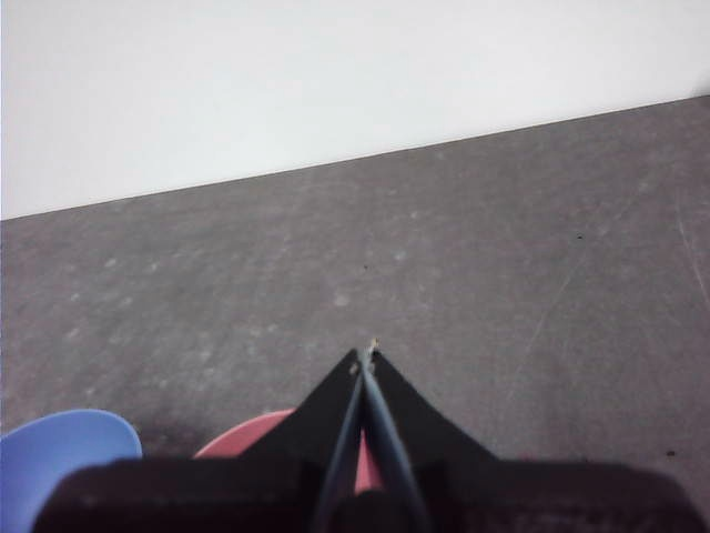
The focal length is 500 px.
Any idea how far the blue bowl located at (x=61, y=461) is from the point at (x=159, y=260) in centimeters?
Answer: 32.9cm
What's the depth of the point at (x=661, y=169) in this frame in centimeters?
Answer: 58.1cm
